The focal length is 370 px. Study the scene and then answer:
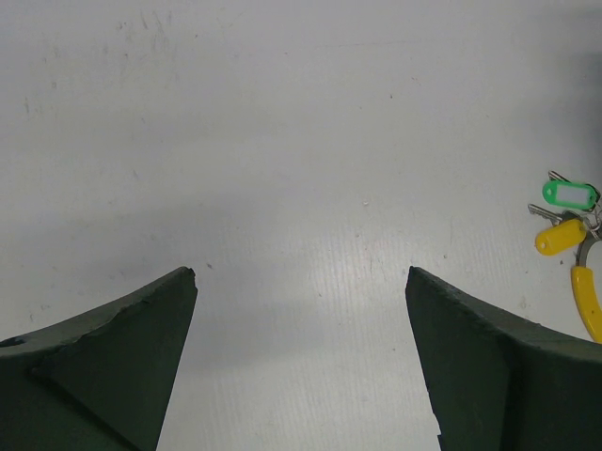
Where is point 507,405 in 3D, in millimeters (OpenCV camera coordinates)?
(42, 36, 75)

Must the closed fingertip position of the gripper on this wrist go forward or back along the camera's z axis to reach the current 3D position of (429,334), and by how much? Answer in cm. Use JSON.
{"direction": "back", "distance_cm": 2.9}

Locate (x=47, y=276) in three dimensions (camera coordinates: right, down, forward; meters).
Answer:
(-0.188, 0.035, 0.270)

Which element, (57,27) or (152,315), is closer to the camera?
(152,315)

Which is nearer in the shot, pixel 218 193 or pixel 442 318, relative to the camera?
pixel 442 318

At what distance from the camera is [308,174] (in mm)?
302

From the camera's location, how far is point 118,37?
0.293m

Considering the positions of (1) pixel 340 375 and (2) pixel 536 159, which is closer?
(1) pixel 340 375

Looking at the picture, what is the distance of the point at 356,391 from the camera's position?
29.1cm

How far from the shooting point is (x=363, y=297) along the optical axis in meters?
0.299

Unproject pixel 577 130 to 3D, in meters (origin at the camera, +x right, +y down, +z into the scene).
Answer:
(0.256, -0.092, 0.338)

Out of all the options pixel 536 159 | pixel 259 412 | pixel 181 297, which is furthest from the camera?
pixel 536 159

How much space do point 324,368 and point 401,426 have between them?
7.8 cm

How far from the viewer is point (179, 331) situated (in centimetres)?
12.9

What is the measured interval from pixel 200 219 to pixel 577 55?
378mm

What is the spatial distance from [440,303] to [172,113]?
0.849 ft

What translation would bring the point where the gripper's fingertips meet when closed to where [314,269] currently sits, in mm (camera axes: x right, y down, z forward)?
(11, 14, 146)

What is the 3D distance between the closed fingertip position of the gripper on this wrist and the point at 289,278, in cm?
14.5

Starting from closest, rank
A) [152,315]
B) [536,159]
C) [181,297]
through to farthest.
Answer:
[152,315], [181,297], [536,159]

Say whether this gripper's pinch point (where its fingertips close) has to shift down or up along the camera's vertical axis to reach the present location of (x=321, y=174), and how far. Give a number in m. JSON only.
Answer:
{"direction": "up", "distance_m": 0.063}

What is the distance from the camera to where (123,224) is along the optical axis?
28.0 cm

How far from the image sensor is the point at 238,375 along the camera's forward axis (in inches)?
11.07

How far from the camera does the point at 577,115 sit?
33.9 cm

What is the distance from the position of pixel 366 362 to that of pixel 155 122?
25.4 centimetres

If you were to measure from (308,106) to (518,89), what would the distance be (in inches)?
7.75

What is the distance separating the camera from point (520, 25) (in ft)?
1.117

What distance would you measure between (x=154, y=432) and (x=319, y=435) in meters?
0.211
